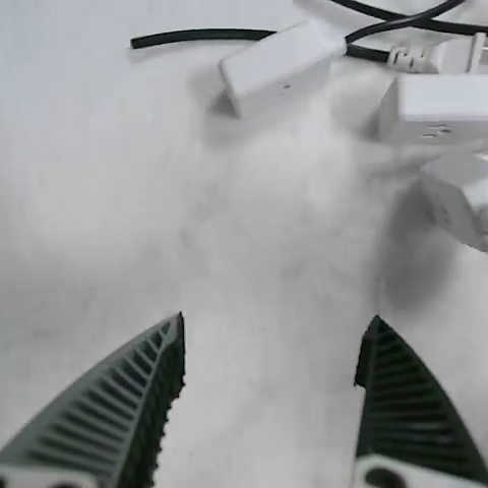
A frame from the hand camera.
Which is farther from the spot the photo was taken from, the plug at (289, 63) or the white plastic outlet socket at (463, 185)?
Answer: the plug
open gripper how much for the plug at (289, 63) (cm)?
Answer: 2.6 cm
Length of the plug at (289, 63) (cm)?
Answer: 5.4 cm
